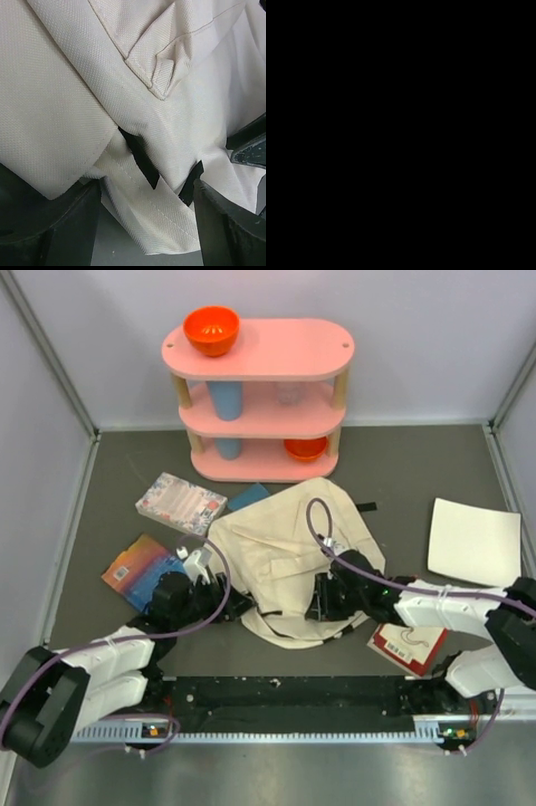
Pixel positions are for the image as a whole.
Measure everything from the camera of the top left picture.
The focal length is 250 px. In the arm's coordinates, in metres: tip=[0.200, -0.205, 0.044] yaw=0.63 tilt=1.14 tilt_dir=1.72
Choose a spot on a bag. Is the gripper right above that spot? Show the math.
Bag: pixel (64, 96)
Where the gripper would land: (133, 186)
Error right in the image: about -0.048 m
Error up in the image: about 0.048 m
Image right, in the arm's axes = (cos(yaw), sin(yaw)) = (cos(0.63), sin(0.63)) = (0.808, 0.589)
Image up, in the arm's axes = (-sin(yaw), cos(yaw)) = (-0.589, 0.808)
Move = error right * image right + error up * image up = -0.048 * (0.808, 0.589) + 0.048 * (-0.589, 0.808) = (-0.067, 0.011) m
New position = tip + move = (0.200, -0.205) + (-0.067, 0.011) = (0.133, -0.194) m
Distance to move = sqrt((-0.067)^2 + 0.011^2) = 0.068 m
Lined up (within 0.02 m)? 0.068 >= 0.02, so no
